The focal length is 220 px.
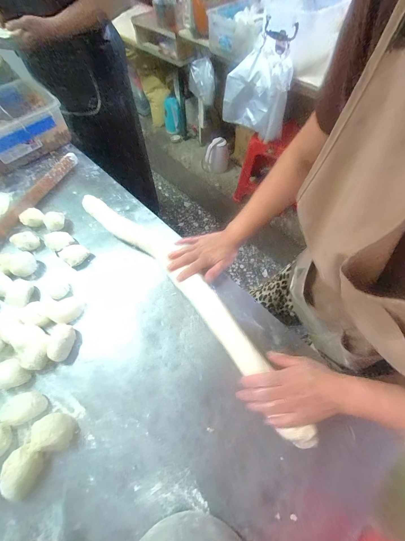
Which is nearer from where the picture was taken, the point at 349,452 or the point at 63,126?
the point at 349,452

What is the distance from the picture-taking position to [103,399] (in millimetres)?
395

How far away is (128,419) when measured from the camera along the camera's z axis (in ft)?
1.250

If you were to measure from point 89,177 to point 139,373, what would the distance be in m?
0.604

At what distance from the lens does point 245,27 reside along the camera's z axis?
3.406 feet

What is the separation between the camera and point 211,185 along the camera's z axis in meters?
1.906

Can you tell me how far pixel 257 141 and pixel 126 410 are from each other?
154.2 cm

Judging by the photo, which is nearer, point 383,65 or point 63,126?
point 383,65

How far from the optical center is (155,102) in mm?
2205

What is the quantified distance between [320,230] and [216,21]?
139.1 cm

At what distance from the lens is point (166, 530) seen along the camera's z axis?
281mm

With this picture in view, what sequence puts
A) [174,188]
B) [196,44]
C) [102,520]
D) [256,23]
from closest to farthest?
1. [102,520]
2. [256,23]
3. [196,44]
4. [174,188]

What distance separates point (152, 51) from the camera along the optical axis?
1631 mm

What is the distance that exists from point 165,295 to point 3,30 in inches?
31.96

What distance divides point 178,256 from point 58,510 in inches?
17.60

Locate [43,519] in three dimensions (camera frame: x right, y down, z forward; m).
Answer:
(-0.230, 0.358, 0.323)

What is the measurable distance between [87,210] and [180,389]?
493mm

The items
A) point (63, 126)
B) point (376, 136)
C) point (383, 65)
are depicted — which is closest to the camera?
point (383, 65)

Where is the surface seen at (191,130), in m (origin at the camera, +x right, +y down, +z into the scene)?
(-0.114, -1.422, 2.283)

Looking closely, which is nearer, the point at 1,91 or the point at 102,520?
the point at 102,520

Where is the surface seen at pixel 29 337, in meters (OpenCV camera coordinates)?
(-0.330, 0.127, 0.427)

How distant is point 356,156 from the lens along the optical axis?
0.203 meters

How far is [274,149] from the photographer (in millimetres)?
1468
